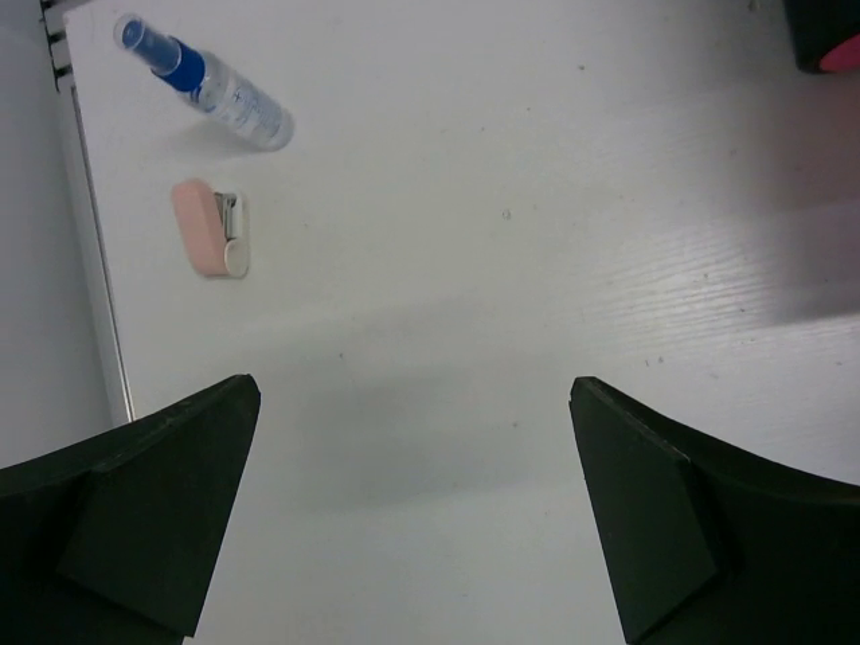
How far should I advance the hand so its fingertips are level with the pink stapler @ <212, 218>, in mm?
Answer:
186 millimeters.
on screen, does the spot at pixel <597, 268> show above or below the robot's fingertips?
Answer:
Above.
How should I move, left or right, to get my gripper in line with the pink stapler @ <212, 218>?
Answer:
Left.
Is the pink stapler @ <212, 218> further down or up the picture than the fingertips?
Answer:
Up.
